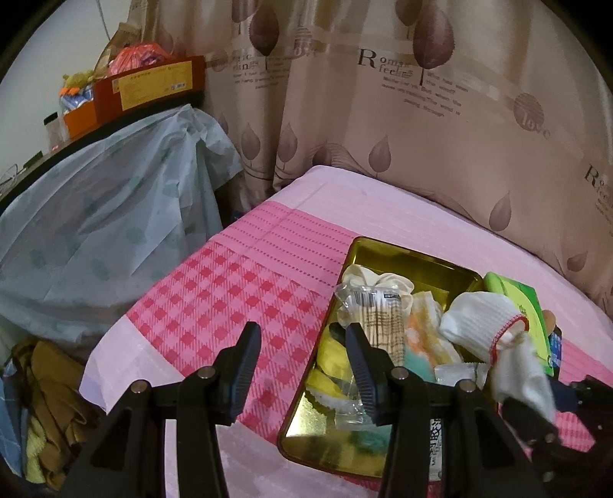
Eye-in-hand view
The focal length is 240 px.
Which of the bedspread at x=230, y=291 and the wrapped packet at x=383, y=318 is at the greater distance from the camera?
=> The bedspread.
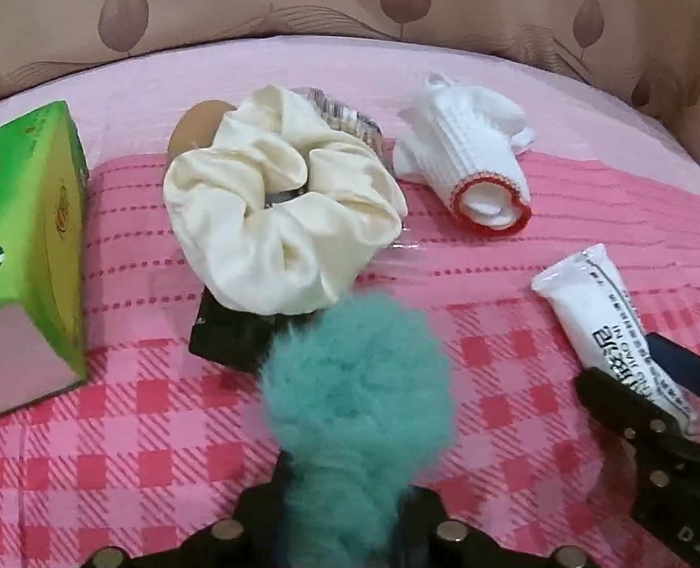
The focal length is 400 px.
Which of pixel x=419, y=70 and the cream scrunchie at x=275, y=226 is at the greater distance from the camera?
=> Pixel x=419, y=70.
